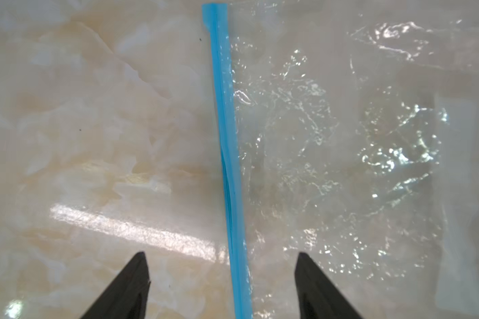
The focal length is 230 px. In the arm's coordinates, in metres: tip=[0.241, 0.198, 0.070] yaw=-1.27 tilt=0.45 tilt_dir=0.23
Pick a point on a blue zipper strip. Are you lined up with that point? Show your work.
Blue zipper strip: pixel (214, 10)
Spot straight below the gripper: (224, 220)
Error right in the image: about -0.007 m
Error up in the image: about 0.125 m
Image right, in the arm's axes = (cos(yaw), sin(yaw)) = (cos(-1.27), sin(-1.27)) = (0.296, -0.955)
Image up, in the arm's axes = (-sin(yaw), cos(yaw)) = (0.955, 0.296)
Move = error right * image right + error up * image up = -0.007 * (0.296, -0.955) + 0.125 * (0.955, 0.296) = (0.117, 0.044) m
New position = tip + move = (0.241, 0.198) + (0.117, 0.044) = (0.358, 0.242) m
Distance to move = sqrt(0.117^2 + 0.044^2) = 0.125 m
Lined up (within 0.02 m)? 0.125 >= 0.02, so no
